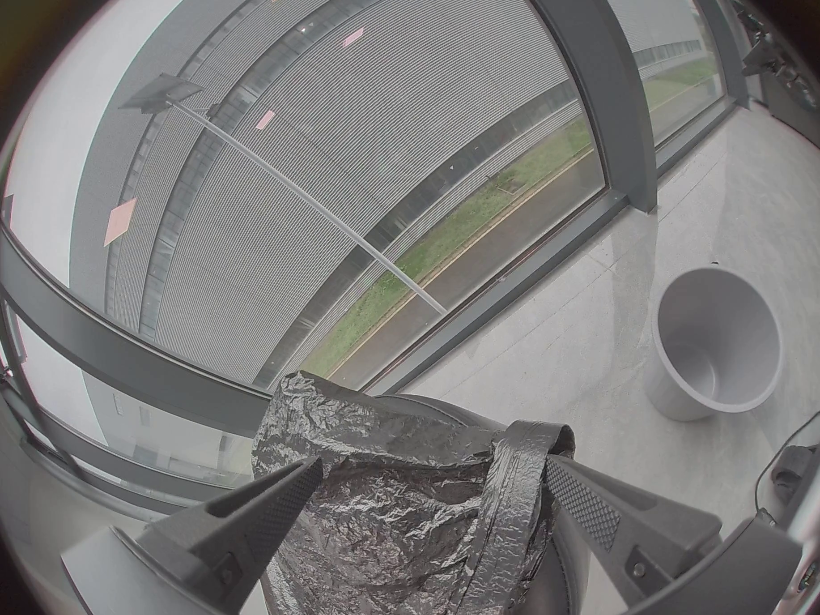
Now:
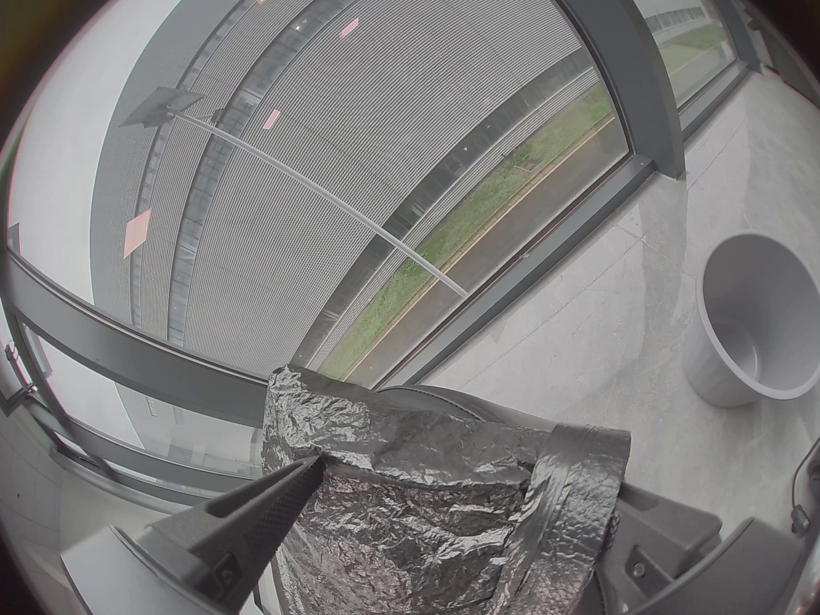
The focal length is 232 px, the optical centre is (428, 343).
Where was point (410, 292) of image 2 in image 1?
[388, 304]
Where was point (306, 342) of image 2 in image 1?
[279, 348]
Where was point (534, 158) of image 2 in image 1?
[517, 181]
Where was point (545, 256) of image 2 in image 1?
[519, 276]
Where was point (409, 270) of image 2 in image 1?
[387, 282]
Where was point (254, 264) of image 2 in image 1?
[233, 265]
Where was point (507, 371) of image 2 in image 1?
[478, 386]
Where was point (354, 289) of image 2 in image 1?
[332, 298]
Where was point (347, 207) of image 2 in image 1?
[331, 215]
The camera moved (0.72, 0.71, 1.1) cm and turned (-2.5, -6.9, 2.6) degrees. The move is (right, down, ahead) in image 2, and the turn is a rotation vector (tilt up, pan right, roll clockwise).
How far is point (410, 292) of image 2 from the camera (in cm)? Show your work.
In image 1: (388, 304)
Lens distortion: small
Without the rotation = (388, 304) rotated by (2.5, 6.9, -2.6) degrees = (414, 295)
Disparity in x = 414 - 410 = 4 px, too small to triangulate
Depth ≈ 65.9 cm
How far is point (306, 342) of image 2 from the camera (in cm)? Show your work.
In image 1: (279, 348)
Lens distortion: too large to triangulate
Depth ≈ 68.5 cm
